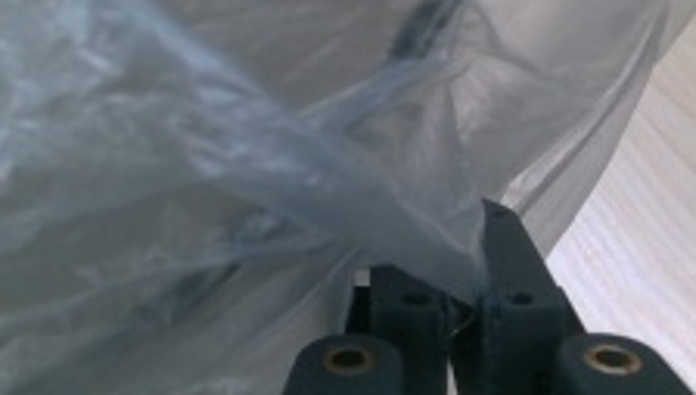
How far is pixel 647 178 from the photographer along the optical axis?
0.31 m

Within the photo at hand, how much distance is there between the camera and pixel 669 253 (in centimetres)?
29.6

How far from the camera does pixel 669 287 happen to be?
0.29m

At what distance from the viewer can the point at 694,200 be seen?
0.30 metres

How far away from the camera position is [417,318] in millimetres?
88

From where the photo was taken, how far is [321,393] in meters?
0.07
